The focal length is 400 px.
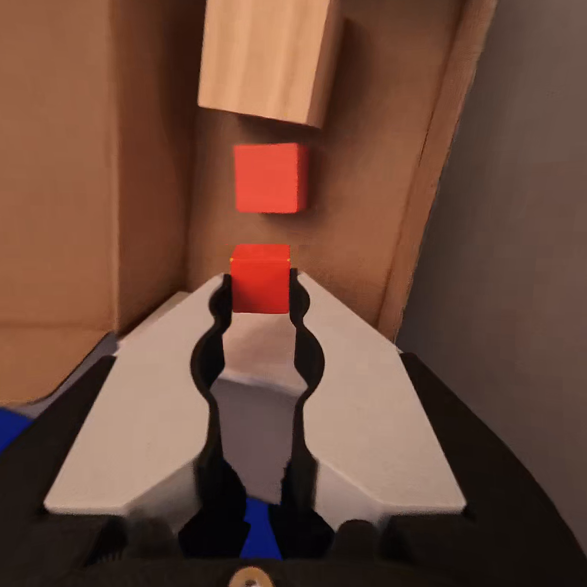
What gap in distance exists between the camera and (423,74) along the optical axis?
0.159 meters

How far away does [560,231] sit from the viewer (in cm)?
16.7

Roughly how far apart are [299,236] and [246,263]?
5.8 cm

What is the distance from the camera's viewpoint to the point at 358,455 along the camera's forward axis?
0.233 ft

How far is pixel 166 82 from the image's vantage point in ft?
0.508

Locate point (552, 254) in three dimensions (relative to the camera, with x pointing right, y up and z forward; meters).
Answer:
(0.102, 0.015, 0.169)

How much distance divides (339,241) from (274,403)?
0.313 ft

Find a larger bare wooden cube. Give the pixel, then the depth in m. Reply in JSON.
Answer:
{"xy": [269, 44], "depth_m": 0.130}

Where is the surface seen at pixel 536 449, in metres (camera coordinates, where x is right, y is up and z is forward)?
(0.114, -0.074, 0.196)

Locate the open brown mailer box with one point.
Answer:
[433,144]

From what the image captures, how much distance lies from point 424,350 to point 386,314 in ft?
0.125

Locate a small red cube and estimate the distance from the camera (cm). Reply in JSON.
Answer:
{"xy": [260, 280], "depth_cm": 13.6}

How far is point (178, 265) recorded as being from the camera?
19.4 centimetres

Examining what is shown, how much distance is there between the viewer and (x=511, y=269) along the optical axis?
6.85 inches

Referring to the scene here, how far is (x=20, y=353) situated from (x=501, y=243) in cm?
18.9

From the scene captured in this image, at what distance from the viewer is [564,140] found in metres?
0.157

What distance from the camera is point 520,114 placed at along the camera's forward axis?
158mm
